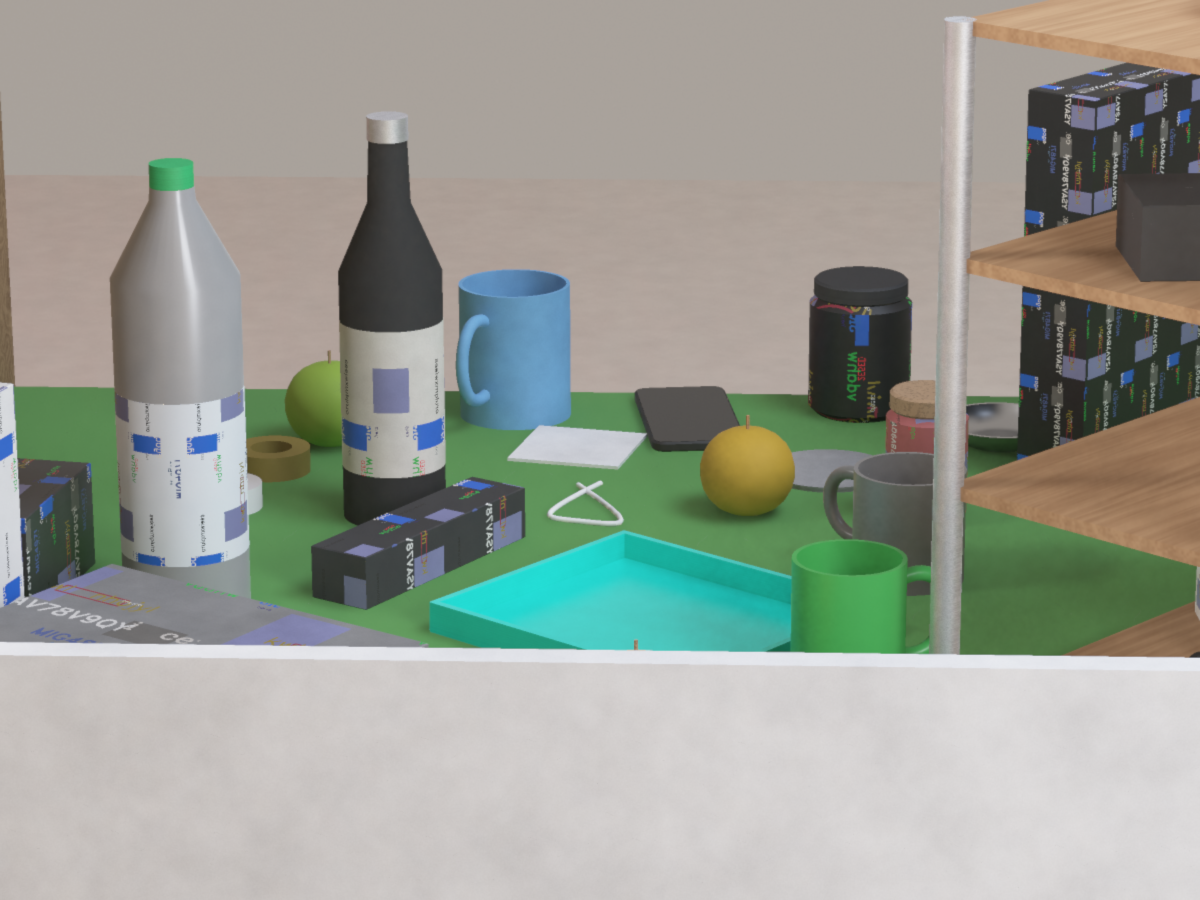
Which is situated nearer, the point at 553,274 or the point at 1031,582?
the point at 1031,582

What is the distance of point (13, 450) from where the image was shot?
2.464 meters

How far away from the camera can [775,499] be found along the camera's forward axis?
2787 mm

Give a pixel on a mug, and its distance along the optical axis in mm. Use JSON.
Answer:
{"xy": [514, 349], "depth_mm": 2998}

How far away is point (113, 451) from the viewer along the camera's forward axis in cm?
296.7

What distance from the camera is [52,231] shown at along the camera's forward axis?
6.745 metres

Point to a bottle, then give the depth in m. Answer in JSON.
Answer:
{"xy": [180, 393], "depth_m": 2.544}

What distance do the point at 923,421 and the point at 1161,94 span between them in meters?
0.310

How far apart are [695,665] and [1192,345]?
99.6 centimetres

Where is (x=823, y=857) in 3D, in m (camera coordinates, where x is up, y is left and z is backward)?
(-0.221, -0.121, -2.063)

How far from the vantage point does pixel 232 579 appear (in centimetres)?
260.1

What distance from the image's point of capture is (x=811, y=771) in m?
2.049

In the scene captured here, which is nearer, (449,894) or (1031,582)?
(449,894)

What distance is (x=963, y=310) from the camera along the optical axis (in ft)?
7.647

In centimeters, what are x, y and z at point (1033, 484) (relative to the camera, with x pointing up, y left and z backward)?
(-2.2, -27.1, -237.2)

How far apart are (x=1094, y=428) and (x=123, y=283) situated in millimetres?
758

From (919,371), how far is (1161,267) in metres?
3.612

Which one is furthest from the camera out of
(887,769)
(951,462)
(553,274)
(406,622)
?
(553,274)

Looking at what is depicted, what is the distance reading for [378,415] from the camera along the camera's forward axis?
275.5 centimetres
